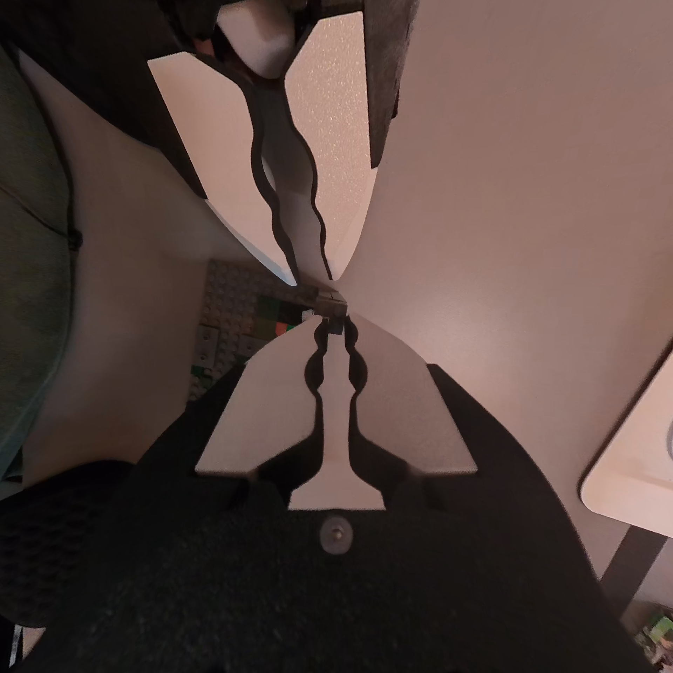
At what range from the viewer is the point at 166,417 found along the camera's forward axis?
23.3 cm

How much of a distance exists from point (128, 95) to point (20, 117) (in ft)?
0.422

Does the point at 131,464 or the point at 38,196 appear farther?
the point at 131,464

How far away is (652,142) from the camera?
0.199 m

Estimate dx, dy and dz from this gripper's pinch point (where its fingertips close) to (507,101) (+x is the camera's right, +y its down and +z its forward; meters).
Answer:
(0.114, -0.149, 0.046)

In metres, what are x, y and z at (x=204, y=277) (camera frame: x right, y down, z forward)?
(-0.097, -0.043, 0.208)

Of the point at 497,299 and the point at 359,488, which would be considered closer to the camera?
the point at 497,299

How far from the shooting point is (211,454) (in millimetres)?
67

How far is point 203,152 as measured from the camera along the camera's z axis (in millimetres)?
103

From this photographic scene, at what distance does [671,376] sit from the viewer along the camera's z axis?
0.783 ft

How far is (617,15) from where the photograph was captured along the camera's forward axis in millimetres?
181

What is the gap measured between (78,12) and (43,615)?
420 millimetres

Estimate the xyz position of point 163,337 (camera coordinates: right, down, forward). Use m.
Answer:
(-0.133, 0.001, 0.217)

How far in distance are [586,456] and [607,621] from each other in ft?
0.964

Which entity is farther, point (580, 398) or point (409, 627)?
point (580, 398)

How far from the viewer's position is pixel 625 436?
25.1 centimetres

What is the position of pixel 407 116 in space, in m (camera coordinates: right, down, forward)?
(0.047, -0.148, 0.189)

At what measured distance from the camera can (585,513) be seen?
275 millimetres

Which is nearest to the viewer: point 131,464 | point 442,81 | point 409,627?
point 409,627

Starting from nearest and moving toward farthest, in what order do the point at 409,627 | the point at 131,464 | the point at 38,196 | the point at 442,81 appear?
the point at 409,627 → the point at 38,196 → the point at 442,81 → the point at 131,464

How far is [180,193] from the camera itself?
194 mm

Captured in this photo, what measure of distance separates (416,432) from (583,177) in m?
0.247

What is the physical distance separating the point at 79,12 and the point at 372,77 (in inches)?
3.33

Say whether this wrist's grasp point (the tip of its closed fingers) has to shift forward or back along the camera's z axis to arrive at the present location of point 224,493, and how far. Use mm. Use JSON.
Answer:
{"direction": "back", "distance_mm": 85}

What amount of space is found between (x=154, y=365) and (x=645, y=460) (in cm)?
43.8

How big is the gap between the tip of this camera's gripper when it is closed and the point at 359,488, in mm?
186

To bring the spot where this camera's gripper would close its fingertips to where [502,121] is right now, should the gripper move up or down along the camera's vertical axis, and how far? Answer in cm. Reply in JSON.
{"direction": "up", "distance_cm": 13.8}
